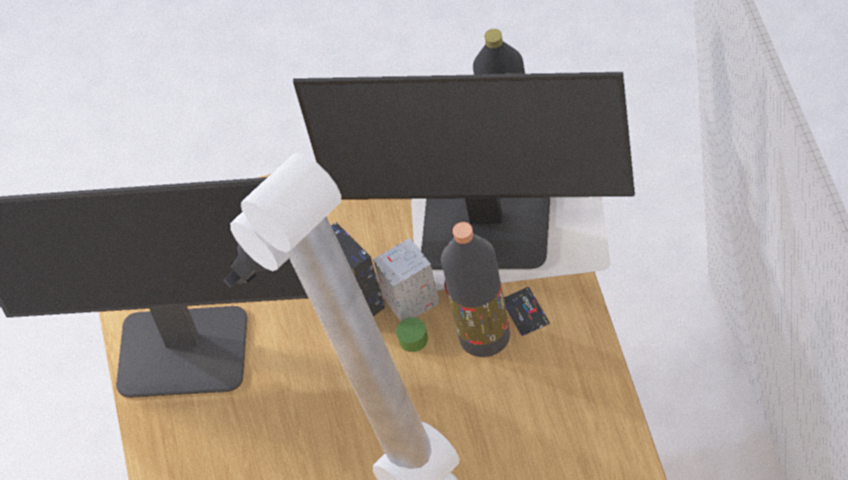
1. From the monitor at x=474, y=149, how far is the cylinder at x=412, y=334? Use a full sentence.
The direct distance between the monitor at x=474, y=149 and the cylinder at x=412, y=334 works out to 0.33 metres.
2. How far does the camera sit from the box at x=406, y=280? Use a full sentence.
In this image, the depth of the box at x=406, y=280 is roughly 3.67 metres.
3. distance from the card at x=525, y=311 to the spot at x=731, y=66? Use a full sentence.
The distance separating the card at x=525, y=311 and the spot at x=731, y=66 is roughly 0.54 metres.
4. Give me the range from the camera to the cylinder at x=412, y=334. Use a full sentence.
Relative to the camera, the cylinder at x=412, y=334 sits at a depth of 3.71 metres.
5. Measure the box at x=406, y=280 to the spot at x=799, y=316, straight line. Use a full sentence.
The distance from the box at x=406, y=280 to the spot at x=799, y=316 is 0.66 metres.
6. What distance is the card at x=525, y=311 from the camera at? Use a full sentence.
Seen from the camera, the card at x=525, y=311 lies at a depth of 3.74 metres.
7. the monitor at x=474, y=149 further than 2 metres from cam
yes
